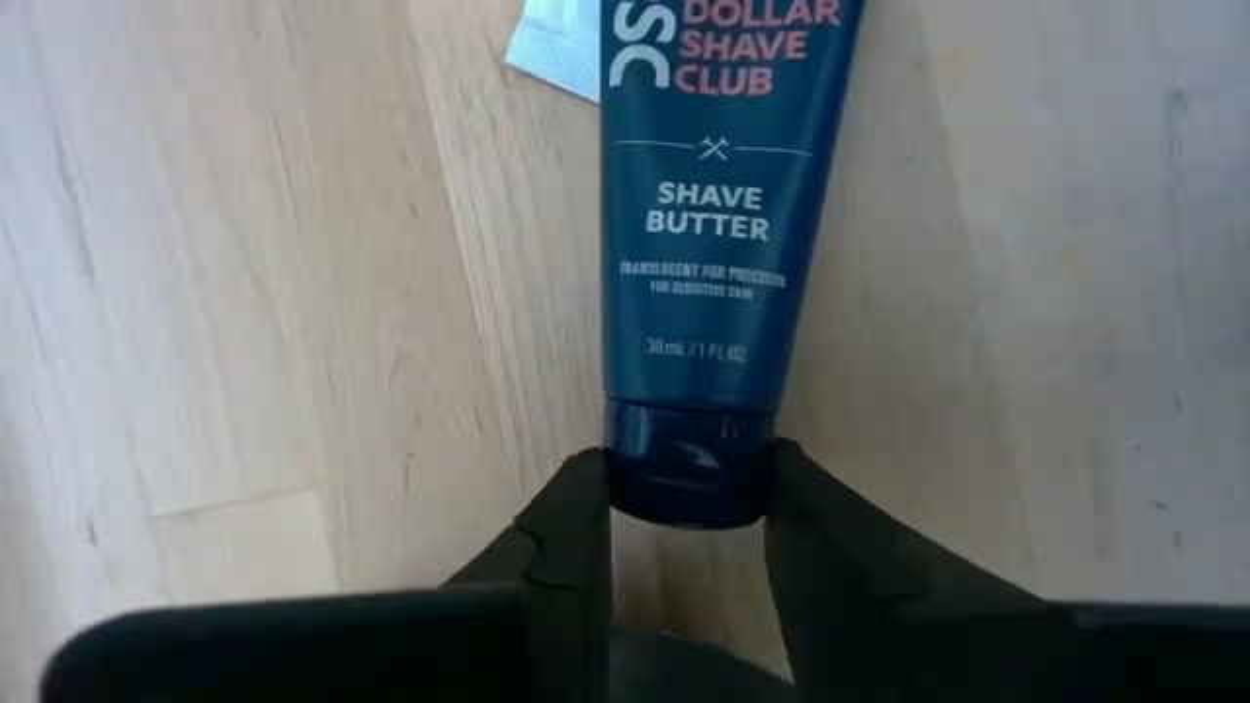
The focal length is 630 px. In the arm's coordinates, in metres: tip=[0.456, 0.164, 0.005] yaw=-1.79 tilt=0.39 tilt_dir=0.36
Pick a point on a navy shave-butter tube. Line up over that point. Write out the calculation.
Navy shave-butter tube: pixel (717, 233)
Where the gripper would land: (688, 468)
Error right in the picture ≈ 0.006 m
Error up in the picture ≈ 0.036 m
Picture right, in the arm's axes = (cos(yaw), sin(yaw)) = (cos(-1.79), sin(-1.79)) = (-0.217, -0.976)
Picture up, in the arm's axes = (-sin(yaw), cos(yaw)) = (0.976, -0.217)
Move = error right * picture right + error up * picture up = 0.006 * (-0.217, -0.976) + 0.036 * (0.976, -0.217) = (0.034, -0.014) m
New position = tip + move = (0.456, 0.164) + (0.034, -0.014) = (0.490, 0.150) m
Distance to move = sqrt(0.034^2 + (-0.014)^2) = 0.037 m
Already lined up (within 0.02 m)? 0.037 >= 0.02, so no
